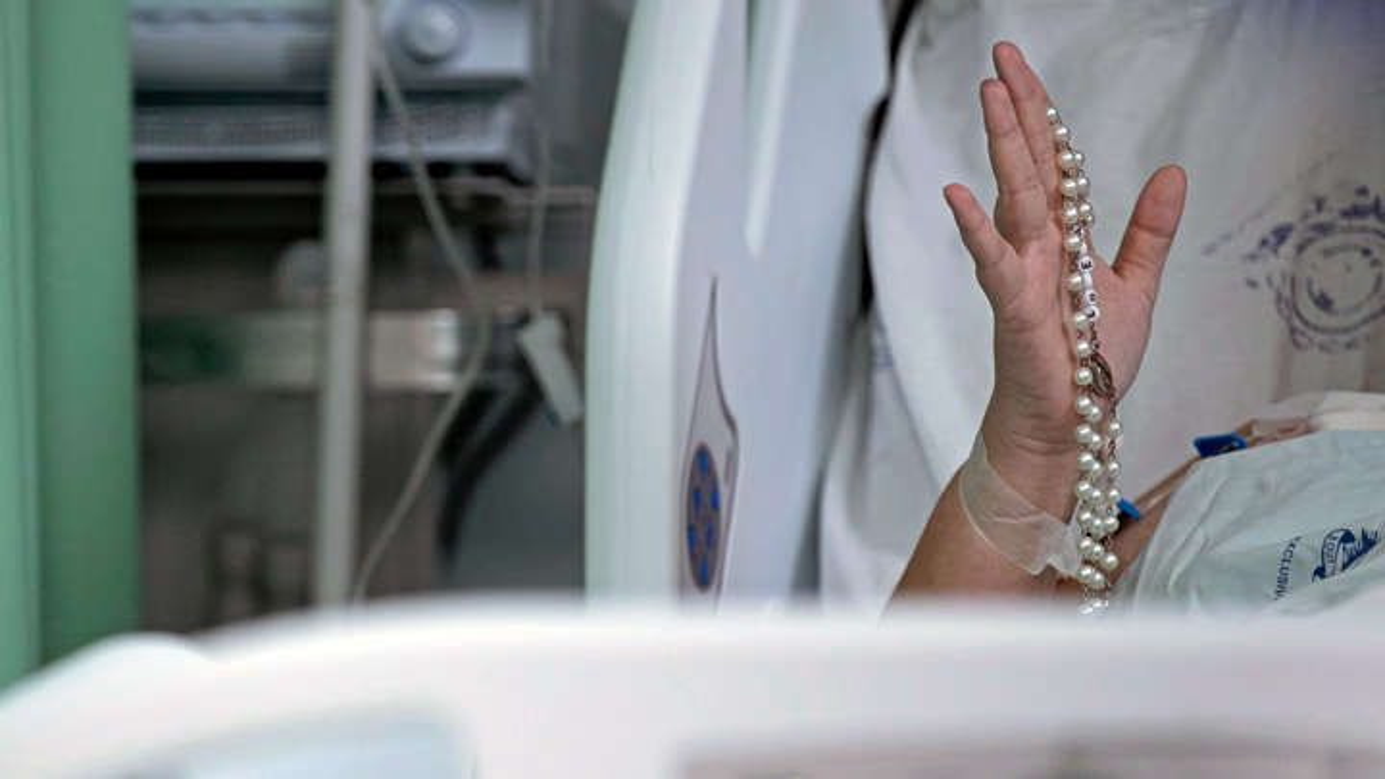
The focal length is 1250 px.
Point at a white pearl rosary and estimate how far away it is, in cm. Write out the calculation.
Position in the image: (1087, 383)
Endpoints: (1057, 110), (1103, 610)
Size in pixels = sqrt((1103 - 1057)^2 + (610 - 110)^2) = 502 px
Physical size: about 20.2 cm
Distance = focal length * physical size / size in pixels = 1250 * 20.2 / 502 = 50.3 cm
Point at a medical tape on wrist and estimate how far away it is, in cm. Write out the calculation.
Position in the image: (1014, 520)
Endpoints: (962, 470), (1072, 574)
Size in pixels = sqrt((1072 - 962)^2 + (574 - 470)^2) = 151 px
Physical size: about 6.3 cm
Distance = focal length * physical size / size in pixels = 1250 * 6.3 / 151 = 52.2 cm
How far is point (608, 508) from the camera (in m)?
0.418
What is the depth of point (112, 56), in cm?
55.9
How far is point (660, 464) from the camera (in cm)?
41.6
